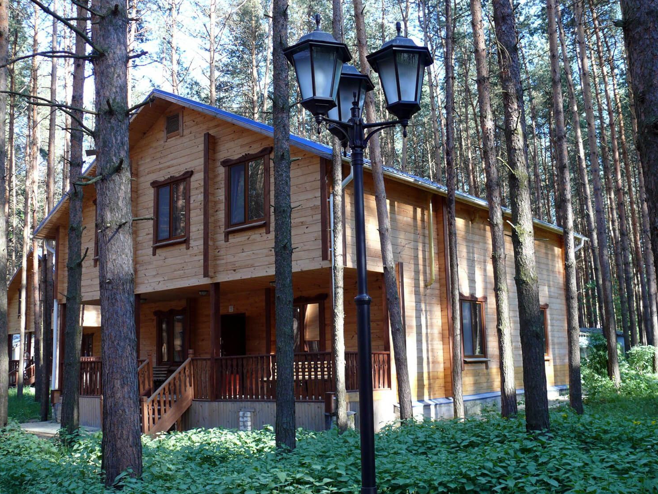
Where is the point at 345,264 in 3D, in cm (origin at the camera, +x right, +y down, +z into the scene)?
(37, 39, 1404)

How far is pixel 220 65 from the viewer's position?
34.9 m

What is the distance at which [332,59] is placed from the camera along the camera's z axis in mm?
5570

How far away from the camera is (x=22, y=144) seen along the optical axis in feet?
149

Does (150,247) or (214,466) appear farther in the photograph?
(150,247)

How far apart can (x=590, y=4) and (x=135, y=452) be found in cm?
2210

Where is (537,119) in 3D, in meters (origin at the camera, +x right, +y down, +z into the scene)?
(12.88, -7.90, 38.73)

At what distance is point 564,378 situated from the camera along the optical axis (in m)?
22.1

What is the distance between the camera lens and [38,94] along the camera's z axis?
1188 inches

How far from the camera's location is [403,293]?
15486 mm

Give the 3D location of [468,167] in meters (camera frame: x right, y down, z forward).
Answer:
(7.95, -4.56, 35.82)

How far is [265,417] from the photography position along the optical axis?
47.9ft

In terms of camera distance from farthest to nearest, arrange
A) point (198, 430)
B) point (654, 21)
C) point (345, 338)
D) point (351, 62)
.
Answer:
point (351, 62), point (345, 338), point (198, 430), point (654, 21)

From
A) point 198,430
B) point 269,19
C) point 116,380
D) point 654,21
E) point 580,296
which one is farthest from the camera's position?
point 580,296

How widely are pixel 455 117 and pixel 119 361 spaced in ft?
109

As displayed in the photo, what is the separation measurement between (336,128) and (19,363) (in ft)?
93.3

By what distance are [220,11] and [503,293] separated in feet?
81.8

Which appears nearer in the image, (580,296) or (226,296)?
(226,296)

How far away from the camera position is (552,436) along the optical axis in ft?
27.6

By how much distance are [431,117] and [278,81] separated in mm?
26605

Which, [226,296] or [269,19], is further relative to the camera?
[269,19]

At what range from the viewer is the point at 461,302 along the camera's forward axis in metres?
17.7

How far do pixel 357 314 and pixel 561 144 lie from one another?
1268cm
